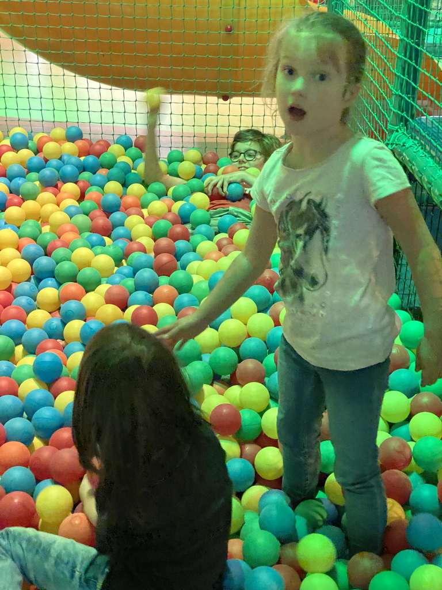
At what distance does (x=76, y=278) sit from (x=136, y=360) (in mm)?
1281

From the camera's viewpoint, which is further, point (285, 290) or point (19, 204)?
point (19, 204)

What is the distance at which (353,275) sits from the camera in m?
0.95

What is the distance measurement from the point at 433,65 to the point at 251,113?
1.40 meters

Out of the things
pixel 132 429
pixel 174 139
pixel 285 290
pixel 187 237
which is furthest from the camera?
pixel 174 139

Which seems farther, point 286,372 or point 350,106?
point 286,372

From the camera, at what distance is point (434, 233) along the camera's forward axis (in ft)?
6.67

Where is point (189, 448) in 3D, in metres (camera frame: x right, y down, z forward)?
(-0.04, 0.22, 0.89)

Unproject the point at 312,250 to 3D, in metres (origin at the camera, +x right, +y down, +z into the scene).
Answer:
(0.14, -0.07, 0.98)

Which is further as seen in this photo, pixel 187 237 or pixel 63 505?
pixel 187 237

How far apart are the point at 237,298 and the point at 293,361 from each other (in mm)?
163

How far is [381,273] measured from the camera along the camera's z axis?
3.19ft

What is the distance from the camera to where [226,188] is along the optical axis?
250 centimetres

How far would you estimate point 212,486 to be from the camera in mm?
925

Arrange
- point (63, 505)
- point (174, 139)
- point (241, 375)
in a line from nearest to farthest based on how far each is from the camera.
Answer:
1. point (63, 505)
2. point (241, 375)
3. point (174, 139)

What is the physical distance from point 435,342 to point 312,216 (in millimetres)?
261

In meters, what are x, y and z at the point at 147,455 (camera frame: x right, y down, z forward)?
(-0.10, 0.22, 0.85)

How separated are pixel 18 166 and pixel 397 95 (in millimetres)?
1564

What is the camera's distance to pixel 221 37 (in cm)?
314

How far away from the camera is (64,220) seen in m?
2.31

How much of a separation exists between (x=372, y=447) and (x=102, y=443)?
18.3 inches

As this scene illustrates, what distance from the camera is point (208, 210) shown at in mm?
2494

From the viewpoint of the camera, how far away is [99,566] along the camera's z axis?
1.04 m
